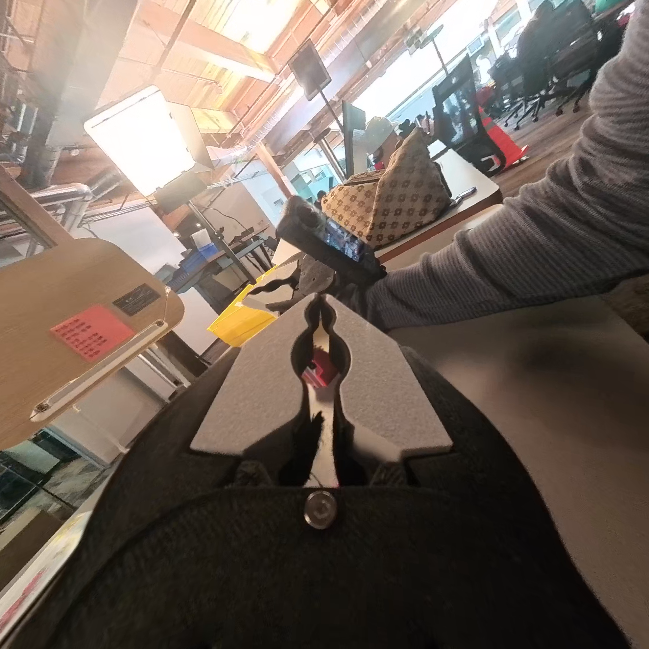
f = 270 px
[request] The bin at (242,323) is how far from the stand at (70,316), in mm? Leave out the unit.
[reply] 272
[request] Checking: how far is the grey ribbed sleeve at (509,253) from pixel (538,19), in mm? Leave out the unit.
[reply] 4974
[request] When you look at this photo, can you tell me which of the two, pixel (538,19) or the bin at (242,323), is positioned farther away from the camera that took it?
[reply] pixel (538,19)
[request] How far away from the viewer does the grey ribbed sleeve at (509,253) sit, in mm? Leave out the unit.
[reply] 202
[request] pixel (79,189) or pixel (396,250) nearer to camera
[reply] pixel (396,250)
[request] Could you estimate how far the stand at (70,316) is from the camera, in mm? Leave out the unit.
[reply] 445
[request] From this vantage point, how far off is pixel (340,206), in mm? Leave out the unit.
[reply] 651
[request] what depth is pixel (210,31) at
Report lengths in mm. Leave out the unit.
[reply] 3556
